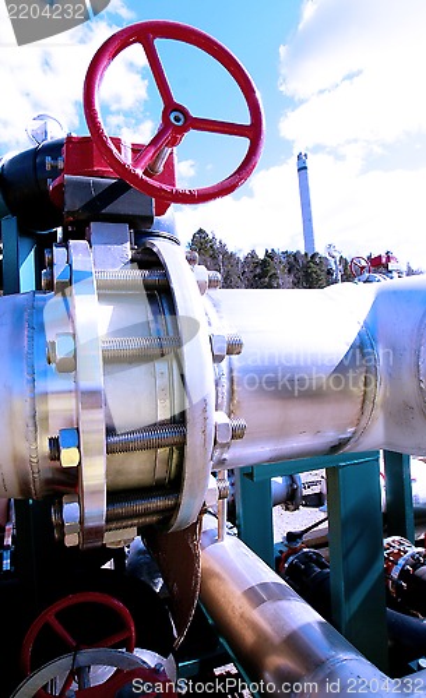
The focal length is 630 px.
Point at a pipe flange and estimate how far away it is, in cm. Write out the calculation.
Pixel: (88, 397)
Edges: (83, 240), (97, 545)
Apparent size = sqrt((97 - 83)^2 + (545 - 240)^2) = 305 px
Real size ≈ 33.8 cm
Depth = focal length * real size / apparent size = 630 * 33.8 / 305 = 69.8 cm
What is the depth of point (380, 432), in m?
0.967
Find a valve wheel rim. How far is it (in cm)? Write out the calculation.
Pixel: (171, 109)
Edges: (113, 35), (233, 190)
Apparent size = sqrt((233 - 113)^2 + (190 - 35)^2) = 196 px
Real size ≈ 30.6 cm
Depth = focal length * real size / apparent size = 630 * 30.6 / 196 = 98.4 cm
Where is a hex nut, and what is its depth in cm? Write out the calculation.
Pixel: (69, 447)
Edges: (67, 429), (69, 466)
Apparent size = sqrt((69 - 67)^2 + (466 - 429)^2) = 37 px
Real size ≈ 4.1 cm
Depth = focal length * real size / apparent size = 630 * 4.1 / 37 = 69.8 cm
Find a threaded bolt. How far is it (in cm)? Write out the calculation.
Pixel: (134, 440)
Edges: (49, 450), (185, 433)
Apparent size = sqrt((185 - 49)^2 + (450 - 433)^2) = 137 px
Real size ≈ 15.9 cm
Depth = focal length * real size / apparent size = 630 * 15.9 / 137 = 73.1 cm
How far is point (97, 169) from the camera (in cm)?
105.8
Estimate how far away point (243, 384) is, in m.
0.861
